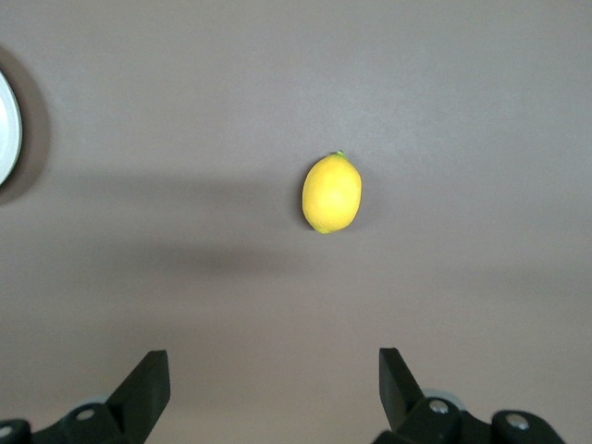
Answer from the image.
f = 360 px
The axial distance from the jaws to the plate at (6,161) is 0.25 m.
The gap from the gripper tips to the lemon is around 0.23 m.
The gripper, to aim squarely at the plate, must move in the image up.
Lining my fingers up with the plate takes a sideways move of 0.31 m to the left.
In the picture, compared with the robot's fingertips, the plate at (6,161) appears higher.
